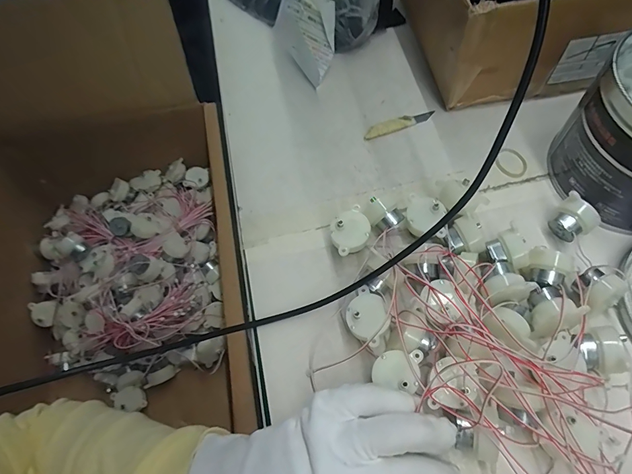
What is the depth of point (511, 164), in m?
0.35
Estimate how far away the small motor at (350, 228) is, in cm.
31.0
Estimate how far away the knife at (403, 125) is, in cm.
37.1
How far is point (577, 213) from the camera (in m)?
0.30
